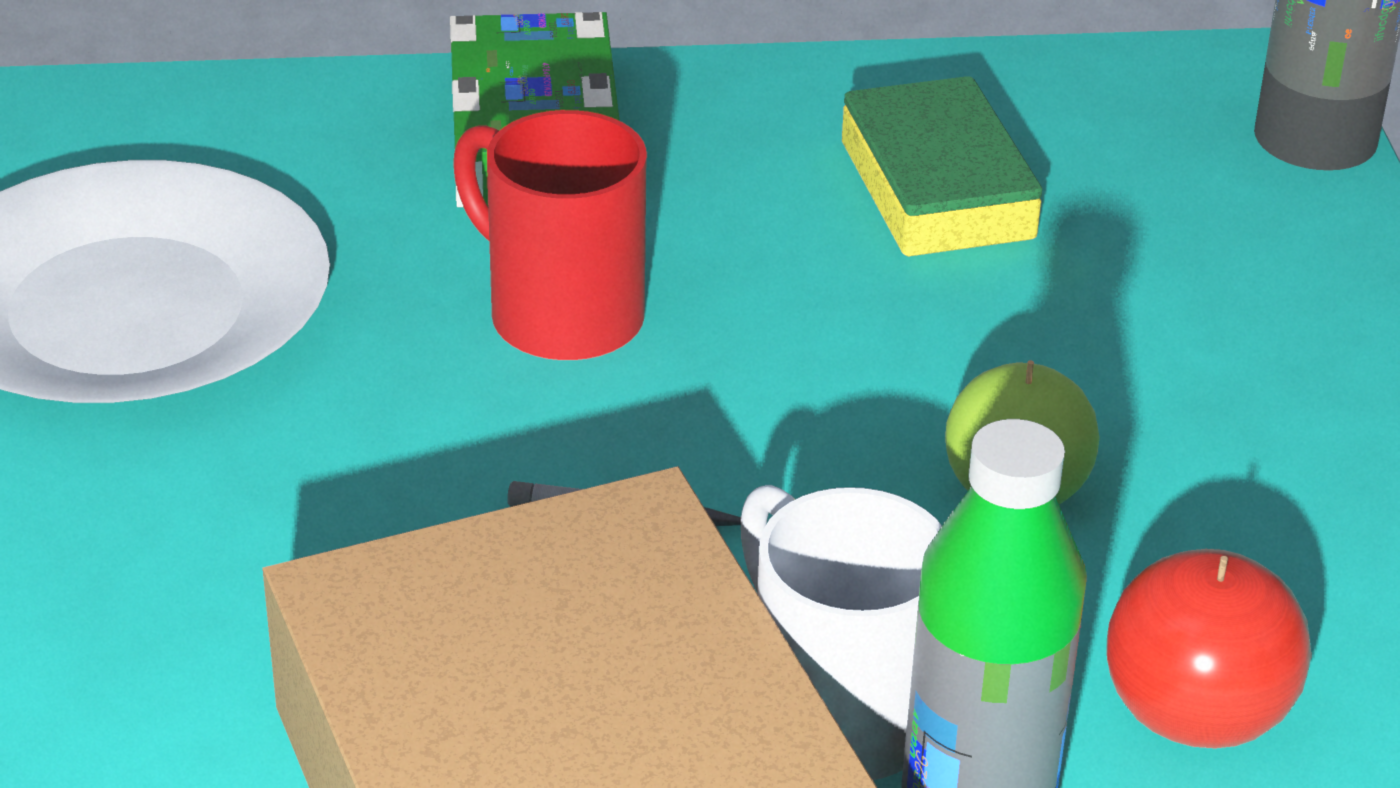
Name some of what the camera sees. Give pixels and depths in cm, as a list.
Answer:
- bottle (997,623): 94.8 cm
- sponge (940,166): 132.7 cm

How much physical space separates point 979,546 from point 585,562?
166mm

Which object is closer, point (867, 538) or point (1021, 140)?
point (867, 538)

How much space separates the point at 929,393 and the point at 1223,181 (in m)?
0.225

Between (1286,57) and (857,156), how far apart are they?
0.682ft

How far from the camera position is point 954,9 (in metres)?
3.030

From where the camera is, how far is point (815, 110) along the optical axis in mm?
1416

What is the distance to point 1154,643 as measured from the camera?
104.0cm

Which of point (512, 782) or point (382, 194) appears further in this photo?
point (382, 194)

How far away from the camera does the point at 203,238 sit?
131.0 centimetres

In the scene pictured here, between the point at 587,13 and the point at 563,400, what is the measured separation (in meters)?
0.272

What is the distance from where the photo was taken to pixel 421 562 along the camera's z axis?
3.414 feet

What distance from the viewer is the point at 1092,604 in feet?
3.730

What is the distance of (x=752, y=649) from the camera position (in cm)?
100.8

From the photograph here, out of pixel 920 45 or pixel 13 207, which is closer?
pixel 13 207

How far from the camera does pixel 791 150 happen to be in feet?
4.551

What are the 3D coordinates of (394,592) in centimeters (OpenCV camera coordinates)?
(-10.9, 7.1, 102.8)

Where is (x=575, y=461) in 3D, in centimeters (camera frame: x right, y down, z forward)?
(-5.2, 2.8, 120.0)
